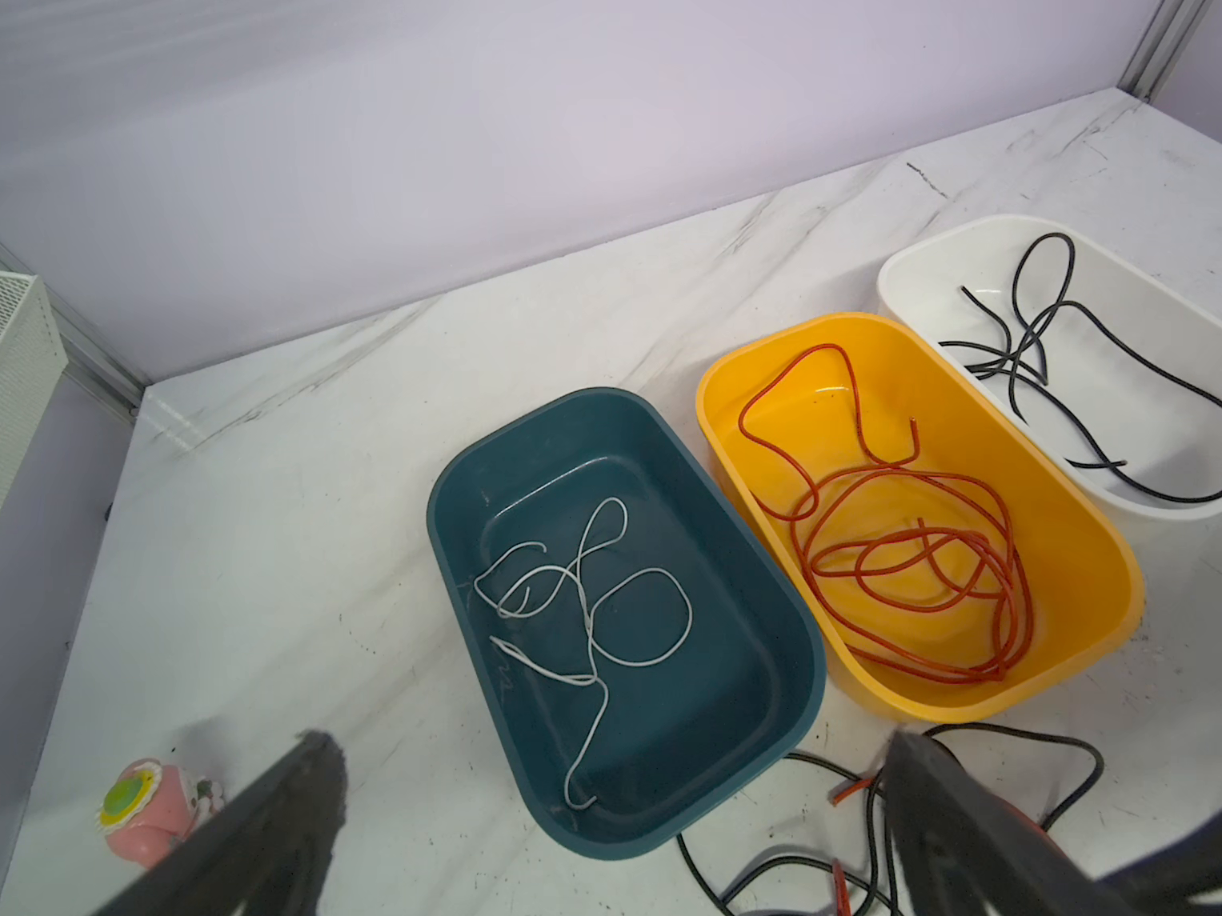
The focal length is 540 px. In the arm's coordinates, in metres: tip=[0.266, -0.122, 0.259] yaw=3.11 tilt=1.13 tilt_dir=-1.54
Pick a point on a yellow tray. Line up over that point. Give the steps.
Yellow tray: pixel (1111, 586)
Where the gripper would land: (675, 865)
Gap right in the picture ≈ 0.236 m
Gap up in the picture ≈ 0.105 m
Picture right, in the arm's axes = (cos(yaw), sin(yaw)) = (cos(3.11), sin(3.11)) = (-1.000, 0.032)
Picture up, in the arm's axes = (-sin(yaw), cos(yaw)) = (-0.032, -1.000)
Move = gap right × picture right + gap up × picture up = 0.236 × (-1.000, 0.032) + 0.105 × (-0.032, -1.000) = (-0.239, -0.097) m
Goal = tip + move = (0.266, -0.122) + (-0.239, -0.097) = (0.027, -0.219) m
Distance to move = √((-0.239)² + (-0.097)²) = 0.258 m
Already lined up (within 0.02 m)? 0.258 ≥ 0.02, so no
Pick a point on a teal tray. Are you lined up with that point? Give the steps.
Teal tray: pixel (438, 520)
Where the gripper would land: (675, 865)
Gap right in the picture ≈ -0.133 m
Gap up in the picture ≈ 0.165 m
Picture right, in the arm's axes = (cos(yaw), sin(yaw)) = (cos(3.11), sin(3.11)) = (-1.000, 0.032)
Picture up, in the arm's axes = (-sin(yaw), cos(yaw)) = (-0.032, -1.000)
Move = gap right × picture right + gap up × picture up = -0.133 × (-1.000, 0.032) + 0.165 × (-0.032, -1.000) = (0.128, -0.169) m
Goal = tip + move = (0.266, -0.122) + (0.128, -0.169) = (0.394, -0.291) m
Distance to move = √(0.128² + (-0.169)²) = 0.212 m
Lined up (within 0.02 m)? 0.212 ≥ 0.02, so no
